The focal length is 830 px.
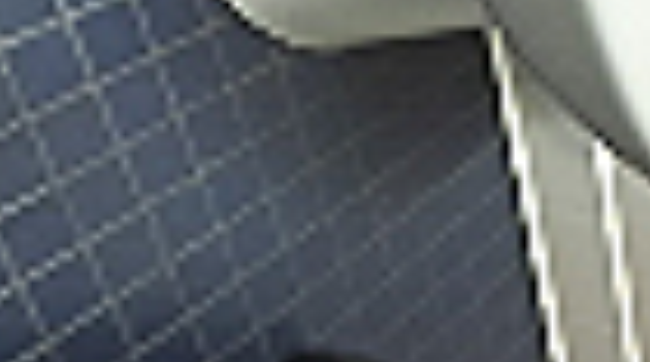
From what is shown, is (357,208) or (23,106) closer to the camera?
(23,106)

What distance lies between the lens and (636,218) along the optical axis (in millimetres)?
849

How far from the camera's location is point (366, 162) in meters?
0.791

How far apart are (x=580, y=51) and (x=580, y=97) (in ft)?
0.137

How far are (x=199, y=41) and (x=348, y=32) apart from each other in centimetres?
11.6

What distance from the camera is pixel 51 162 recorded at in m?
0.592

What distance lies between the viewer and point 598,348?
98.2 centimetres

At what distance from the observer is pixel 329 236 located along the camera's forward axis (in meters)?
0.772

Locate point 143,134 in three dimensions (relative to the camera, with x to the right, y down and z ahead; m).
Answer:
(-0.135, -0.036, 0.634)

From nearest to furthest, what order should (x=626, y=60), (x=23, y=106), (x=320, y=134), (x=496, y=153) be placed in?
(x=626, y=60), (x=23, y=106), (x=320, y=134), (x=496, y=153)

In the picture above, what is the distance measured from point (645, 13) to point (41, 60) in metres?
0.417

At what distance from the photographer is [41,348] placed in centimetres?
60.9

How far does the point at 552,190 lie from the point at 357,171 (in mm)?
256

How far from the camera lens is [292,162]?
0.731 m

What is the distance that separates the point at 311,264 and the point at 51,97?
0.936 feet

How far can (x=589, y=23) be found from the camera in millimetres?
315

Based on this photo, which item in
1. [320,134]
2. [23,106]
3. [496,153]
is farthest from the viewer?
[496,153]

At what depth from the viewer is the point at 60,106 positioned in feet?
1.940

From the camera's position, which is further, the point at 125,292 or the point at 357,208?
the point at 357,208

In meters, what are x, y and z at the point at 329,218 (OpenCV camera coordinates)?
(0.005, 0.033, 0.769)

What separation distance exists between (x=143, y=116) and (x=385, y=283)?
0.317 meters

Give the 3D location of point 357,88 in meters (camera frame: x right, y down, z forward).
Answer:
(0.031, -0.086, 0.766)

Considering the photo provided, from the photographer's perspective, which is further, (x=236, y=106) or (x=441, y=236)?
(x=441, y=236)
